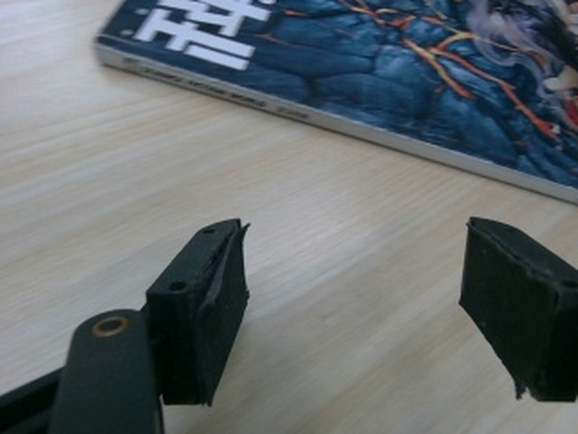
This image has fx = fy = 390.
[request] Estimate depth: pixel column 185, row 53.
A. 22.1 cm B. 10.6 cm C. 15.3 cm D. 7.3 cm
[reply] C. 15.3 cm
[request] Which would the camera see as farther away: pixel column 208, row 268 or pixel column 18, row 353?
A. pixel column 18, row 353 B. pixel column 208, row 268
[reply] A. pixel column 18, row 353
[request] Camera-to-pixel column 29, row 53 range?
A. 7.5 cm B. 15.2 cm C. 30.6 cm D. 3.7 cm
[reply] B. 15.2 cm
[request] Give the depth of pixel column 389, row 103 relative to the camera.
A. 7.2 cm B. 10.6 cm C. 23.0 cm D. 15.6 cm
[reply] D. 15.6 cm
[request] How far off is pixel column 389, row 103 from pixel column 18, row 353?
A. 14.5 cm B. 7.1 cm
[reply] A. 14.5 cm
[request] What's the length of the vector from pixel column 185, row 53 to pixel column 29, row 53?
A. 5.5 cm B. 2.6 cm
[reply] A. 5.5 cm
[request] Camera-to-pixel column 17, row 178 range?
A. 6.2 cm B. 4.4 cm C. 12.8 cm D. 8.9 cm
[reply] C. 12.8 cm
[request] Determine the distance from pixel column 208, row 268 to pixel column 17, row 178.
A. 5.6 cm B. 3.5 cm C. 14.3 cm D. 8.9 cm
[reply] D. 8.9 cm
